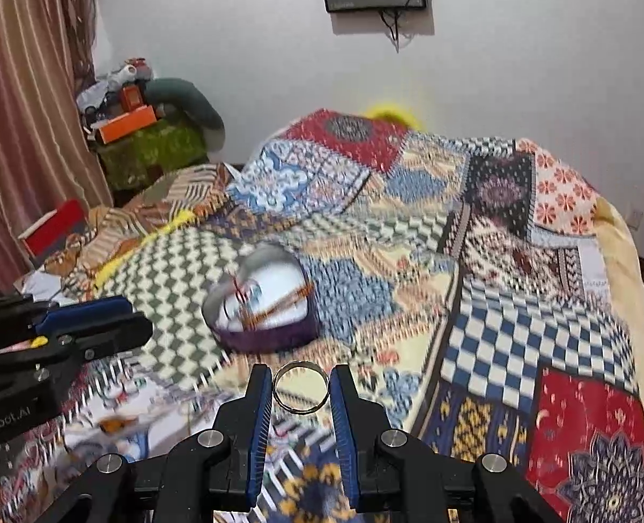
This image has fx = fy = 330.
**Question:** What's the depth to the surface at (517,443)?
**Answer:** 177 mm

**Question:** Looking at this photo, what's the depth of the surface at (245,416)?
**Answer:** 85 mm

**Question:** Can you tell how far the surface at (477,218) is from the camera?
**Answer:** 427 mm

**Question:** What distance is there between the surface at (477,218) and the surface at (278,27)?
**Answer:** 1343 mm

